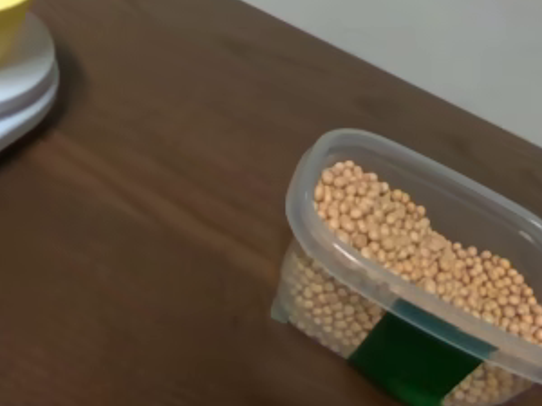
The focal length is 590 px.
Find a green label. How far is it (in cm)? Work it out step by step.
Location: (418, 367)
Opposite edges: (380, 323), (456, 383)
Apparent size = √((456 − 380)² + (383 − 323)²) = 97 px
Actual size ≈ 4.4 cm
Distance = focal length × actual size ÷ apparent size = 590 × 4.4 ÷ 97 = 26.8 cm
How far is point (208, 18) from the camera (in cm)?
56.3
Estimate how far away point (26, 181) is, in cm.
31.7
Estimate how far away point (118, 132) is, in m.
0.377
